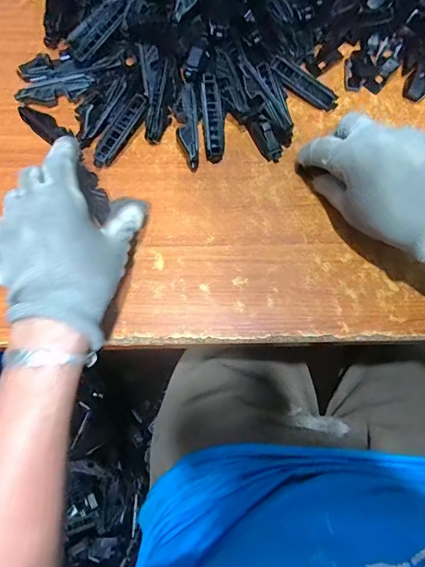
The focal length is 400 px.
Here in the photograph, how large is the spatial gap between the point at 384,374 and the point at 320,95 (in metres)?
0.340

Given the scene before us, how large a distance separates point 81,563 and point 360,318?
60.0 centimetres

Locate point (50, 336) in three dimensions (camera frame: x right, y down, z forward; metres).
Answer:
(-0.108, 0.035, 0.266)

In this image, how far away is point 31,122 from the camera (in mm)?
392

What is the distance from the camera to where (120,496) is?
0.630 metres

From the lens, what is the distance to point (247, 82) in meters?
0.374

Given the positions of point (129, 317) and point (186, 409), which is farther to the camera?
point (186, 409)

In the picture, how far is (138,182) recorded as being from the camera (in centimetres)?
38.5

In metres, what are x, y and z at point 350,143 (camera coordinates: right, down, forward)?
(0.108, -0.110, 0.314)

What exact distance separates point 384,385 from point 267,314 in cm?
25.2

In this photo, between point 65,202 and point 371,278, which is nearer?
point 65,202

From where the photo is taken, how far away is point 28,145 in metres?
0.396

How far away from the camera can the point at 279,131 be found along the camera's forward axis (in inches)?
14.76

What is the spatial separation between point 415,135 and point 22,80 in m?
0.383

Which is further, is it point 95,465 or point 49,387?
point 95,465

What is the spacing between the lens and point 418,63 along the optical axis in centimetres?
41.1

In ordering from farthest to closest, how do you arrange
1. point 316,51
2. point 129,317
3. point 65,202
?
point 316,51
point 129,317
point 65,202

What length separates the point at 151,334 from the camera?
1.120ft

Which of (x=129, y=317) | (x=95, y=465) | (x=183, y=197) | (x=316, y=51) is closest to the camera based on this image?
(x=129, y=317)

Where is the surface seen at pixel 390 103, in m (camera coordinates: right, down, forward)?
(0.184, -0.186, 0.414)

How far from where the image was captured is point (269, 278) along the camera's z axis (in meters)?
0.357

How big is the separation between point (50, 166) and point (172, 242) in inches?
4.66

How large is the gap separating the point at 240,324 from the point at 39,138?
27.3 cm
